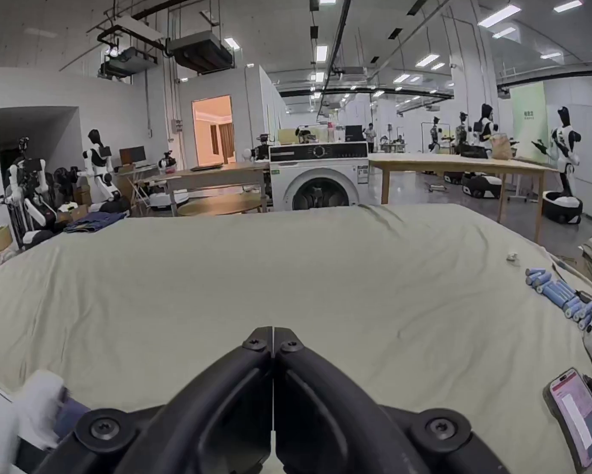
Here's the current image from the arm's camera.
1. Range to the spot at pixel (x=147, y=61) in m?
4.03 metres
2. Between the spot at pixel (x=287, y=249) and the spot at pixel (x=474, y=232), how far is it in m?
0.60 metres
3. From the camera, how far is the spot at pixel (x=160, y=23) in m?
3.74 metres
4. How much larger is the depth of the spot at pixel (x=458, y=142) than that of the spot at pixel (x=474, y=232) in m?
3.66 metres
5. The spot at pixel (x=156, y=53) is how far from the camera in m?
4.25 metres
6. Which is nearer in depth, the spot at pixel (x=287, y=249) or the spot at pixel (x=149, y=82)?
the spot at pixel (x=287, y=249)
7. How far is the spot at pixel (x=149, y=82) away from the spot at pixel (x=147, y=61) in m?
0.67 metres
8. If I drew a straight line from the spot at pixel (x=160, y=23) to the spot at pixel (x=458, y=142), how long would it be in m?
7.59 metres
